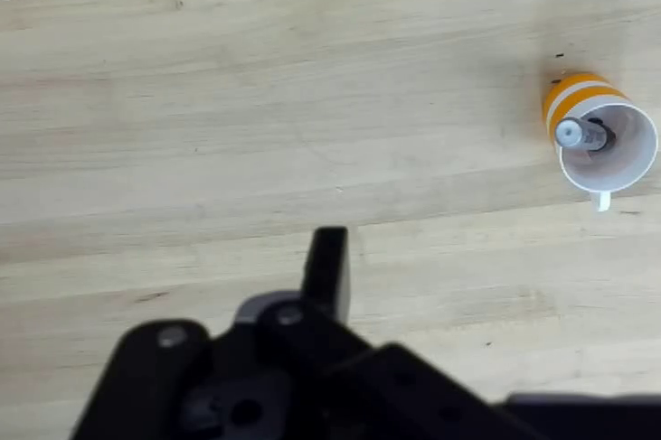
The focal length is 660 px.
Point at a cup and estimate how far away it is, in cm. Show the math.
Pixel: (622, 169)
Edges: (548, 91), (641, 178)
Size in pixels = sqrt((641 - 548)^2 + (178 - 91)^2) = 127 px
Actual size ≈ 10.1 cm
Distance from the camera = focal length * actual size / size in pixels = 660 * 10.1 / 127 = 52.5 cm
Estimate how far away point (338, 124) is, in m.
0.564
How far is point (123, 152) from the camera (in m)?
0.571
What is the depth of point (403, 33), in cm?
53.0
